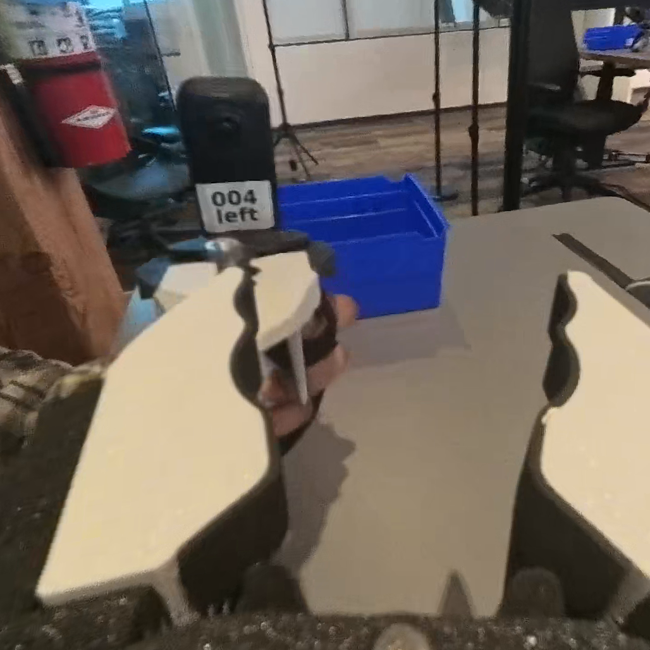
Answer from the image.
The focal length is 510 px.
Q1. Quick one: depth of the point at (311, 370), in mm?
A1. 259 mm

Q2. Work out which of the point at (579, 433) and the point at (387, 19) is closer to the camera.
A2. the point at (579, 433)

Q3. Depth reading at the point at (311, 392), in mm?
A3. 270 mm

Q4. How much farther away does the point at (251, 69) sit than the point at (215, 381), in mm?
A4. 4442 mm

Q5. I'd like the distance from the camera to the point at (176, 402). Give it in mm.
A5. 89 mm

